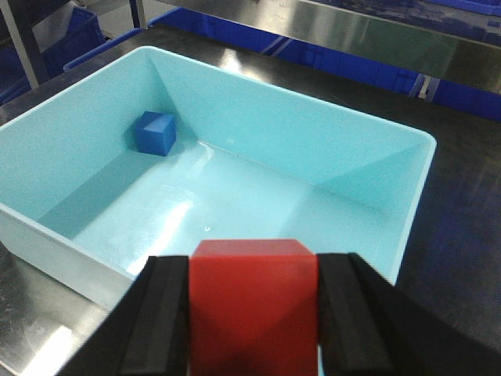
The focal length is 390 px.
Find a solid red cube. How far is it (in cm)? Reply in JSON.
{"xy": [253, 287], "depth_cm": 10.1}
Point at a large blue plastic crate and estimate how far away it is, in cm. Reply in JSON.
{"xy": [361, 70], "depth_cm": 116.0}
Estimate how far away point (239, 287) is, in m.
0.100
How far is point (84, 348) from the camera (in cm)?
7.6
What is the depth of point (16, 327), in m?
0.300
